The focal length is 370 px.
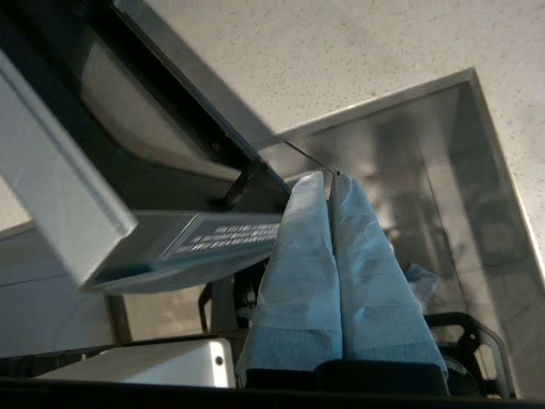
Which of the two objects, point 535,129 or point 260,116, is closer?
point 535,129

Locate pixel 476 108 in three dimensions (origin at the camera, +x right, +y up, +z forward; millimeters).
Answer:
(218, 103, 382)

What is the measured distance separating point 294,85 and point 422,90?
0.133 metres

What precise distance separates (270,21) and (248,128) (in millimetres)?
122

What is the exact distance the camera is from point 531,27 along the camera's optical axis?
12.95 inches

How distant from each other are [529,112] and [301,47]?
0.235 metres

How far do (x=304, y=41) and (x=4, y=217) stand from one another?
47.5 centimetres

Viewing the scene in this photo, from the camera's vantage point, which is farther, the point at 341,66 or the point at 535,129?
the point at 341,66

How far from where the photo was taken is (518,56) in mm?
331

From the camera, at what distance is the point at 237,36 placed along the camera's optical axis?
0.421 metres

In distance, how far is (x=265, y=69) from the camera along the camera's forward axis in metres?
0.409

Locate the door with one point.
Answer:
[38,154]

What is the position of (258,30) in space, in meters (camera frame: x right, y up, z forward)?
(-0.016, 0.196, 0.413)

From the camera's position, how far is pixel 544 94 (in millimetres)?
323

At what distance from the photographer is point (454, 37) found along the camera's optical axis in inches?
13.74

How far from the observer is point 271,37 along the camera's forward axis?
16.07 inches

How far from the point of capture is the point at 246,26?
41.8 centimetres
